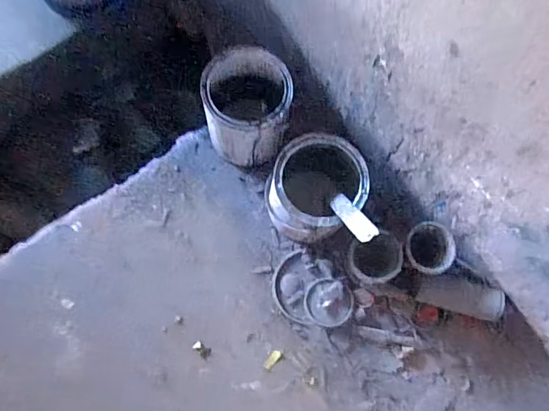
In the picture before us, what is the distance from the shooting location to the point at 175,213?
38.73 inches

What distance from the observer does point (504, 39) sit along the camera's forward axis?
1.669 ft

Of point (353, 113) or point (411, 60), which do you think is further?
point (353, 113)

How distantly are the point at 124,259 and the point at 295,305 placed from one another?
375 mm

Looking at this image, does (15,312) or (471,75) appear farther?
(15,312)

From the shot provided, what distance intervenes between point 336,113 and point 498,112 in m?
0.432

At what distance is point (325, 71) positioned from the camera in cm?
91.9

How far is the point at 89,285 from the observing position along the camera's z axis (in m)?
0.947

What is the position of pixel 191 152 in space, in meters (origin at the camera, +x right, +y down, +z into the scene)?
(-0.187, -0.119, 1.020)

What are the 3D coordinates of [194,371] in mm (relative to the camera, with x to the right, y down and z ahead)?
(-162, 334, 911)

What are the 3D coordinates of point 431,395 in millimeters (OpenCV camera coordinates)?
(318, 387, 920)

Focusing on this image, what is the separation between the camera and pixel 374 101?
2.732 feet

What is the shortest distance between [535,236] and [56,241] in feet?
2.991

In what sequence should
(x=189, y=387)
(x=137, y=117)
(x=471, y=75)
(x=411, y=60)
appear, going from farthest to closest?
(x=137, y=117), (x=189, y=387), (x=411, y=60), (x=471, y=75)

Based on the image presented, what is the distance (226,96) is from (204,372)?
571 mm

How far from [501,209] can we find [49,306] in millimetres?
880

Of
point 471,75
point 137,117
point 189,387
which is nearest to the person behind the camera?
point 471,75

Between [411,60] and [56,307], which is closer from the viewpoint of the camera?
[411,60]

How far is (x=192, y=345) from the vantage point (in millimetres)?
919

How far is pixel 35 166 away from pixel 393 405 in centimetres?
106.1

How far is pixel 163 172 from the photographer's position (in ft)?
3.304

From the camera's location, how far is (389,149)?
904mm

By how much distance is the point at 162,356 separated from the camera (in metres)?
0.917
